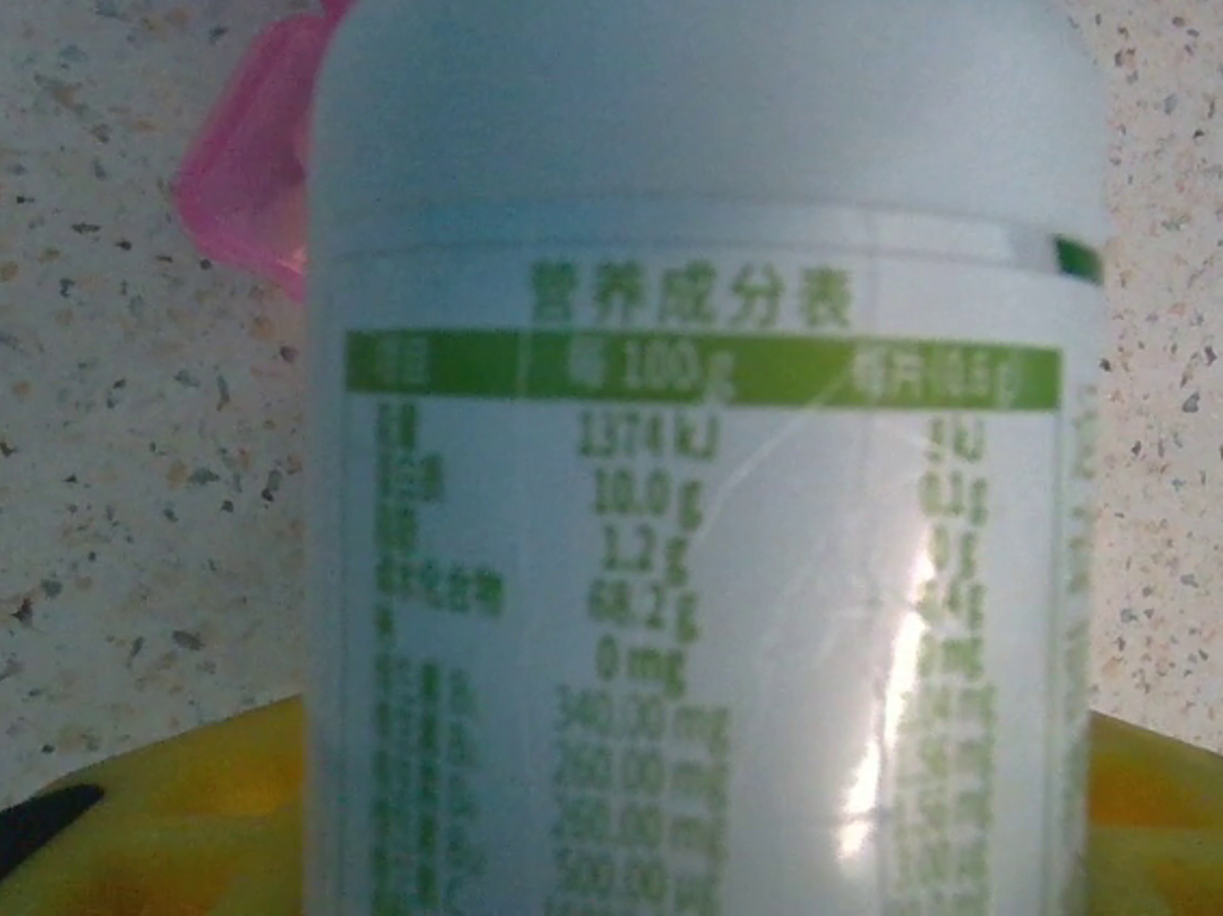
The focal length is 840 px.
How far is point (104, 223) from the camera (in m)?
0.10
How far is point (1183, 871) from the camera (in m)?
0.05
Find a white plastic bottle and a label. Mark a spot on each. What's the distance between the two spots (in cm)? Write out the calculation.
White plastic bottle: pixel (711, 225), depth ≈ 4.5 cm
Label: pixel (711, 575), depth ≈ 4.4 cm
Difference across the image ≈ 1.8 cm
Depth difference = 4.5 − 4.4 = 0.1 cm
Straight-line distance = √(difference across the image² + depth difference²) = √(1.8² + 0.1²) = 1.8 cm
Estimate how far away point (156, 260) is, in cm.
10.6
